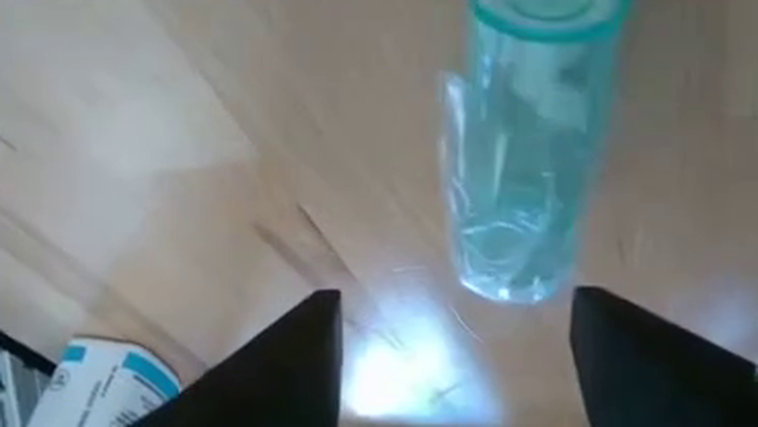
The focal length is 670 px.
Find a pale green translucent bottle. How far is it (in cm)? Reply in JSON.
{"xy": [524, 107], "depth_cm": 10.9}
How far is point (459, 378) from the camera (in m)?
0.230
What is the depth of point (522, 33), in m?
0.097
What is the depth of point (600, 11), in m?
0.096
